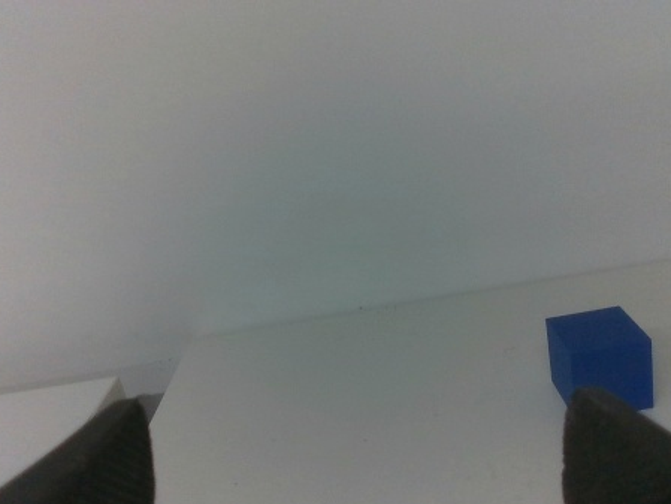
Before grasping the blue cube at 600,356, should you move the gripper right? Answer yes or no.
Yes.
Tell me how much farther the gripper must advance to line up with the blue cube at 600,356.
274 mm or so.
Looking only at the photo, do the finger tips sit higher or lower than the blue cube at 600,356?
In the photo, the finger tips appear lower than the blue cube at 600,356.
